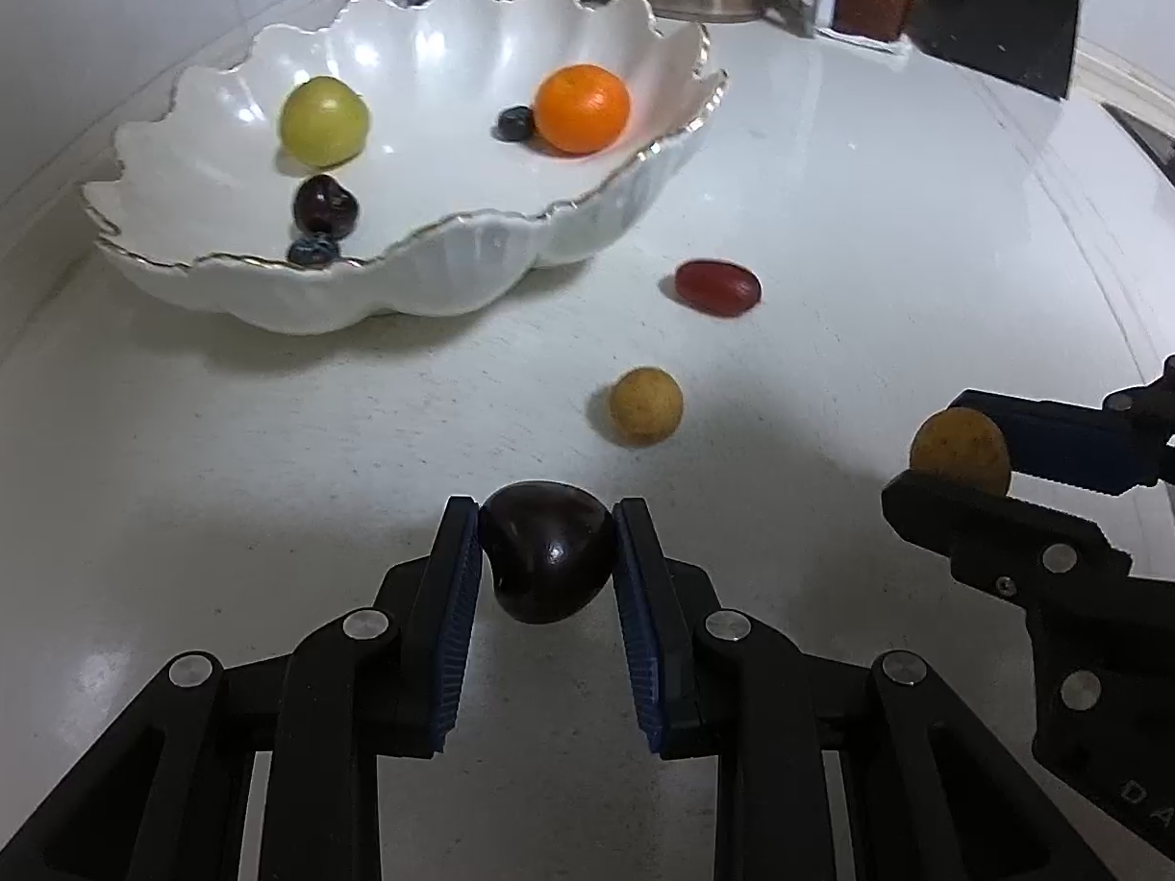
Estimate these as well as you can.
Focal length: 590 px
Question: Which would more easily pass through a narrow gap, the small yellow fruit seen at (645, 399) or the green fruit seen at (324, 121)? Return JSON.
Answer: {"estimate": "the small yellow fruit"}

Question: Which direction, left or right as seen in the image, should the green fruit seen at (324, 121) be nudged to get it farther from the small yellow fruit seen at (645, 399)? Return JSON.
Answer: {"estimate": "left"}

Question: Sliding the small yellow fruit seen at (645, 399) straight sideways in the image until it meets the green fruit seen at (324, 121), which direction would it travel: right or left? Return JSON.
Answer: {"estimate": "left"}

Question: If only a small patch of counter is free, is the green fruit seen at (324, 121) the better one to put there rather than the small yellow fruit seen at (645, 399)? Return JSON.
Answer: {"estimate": "no"}

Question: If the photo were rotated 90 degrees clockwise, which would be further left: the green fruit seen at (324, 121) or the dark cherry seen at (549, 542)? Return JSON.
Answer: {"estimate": "the dark cherry"}

